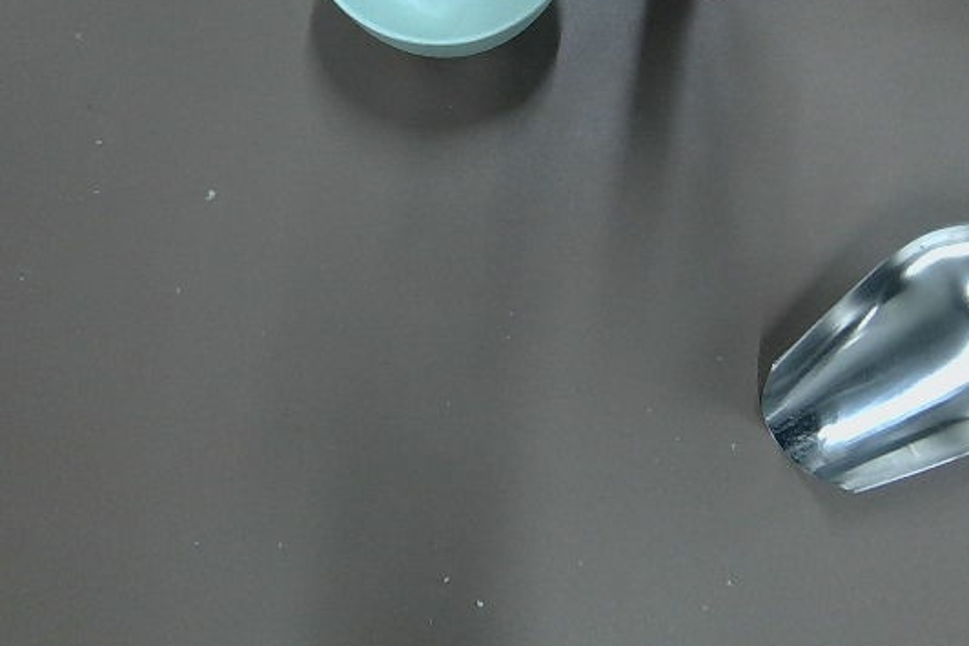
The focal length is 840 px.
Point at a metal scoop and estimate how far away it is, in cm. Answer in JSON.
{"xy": [946, 355], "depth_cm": 39.2}
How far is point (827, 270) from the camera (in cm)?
42.7
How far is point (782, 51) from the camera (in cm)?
45.1
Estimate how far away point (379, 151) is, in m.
0.45
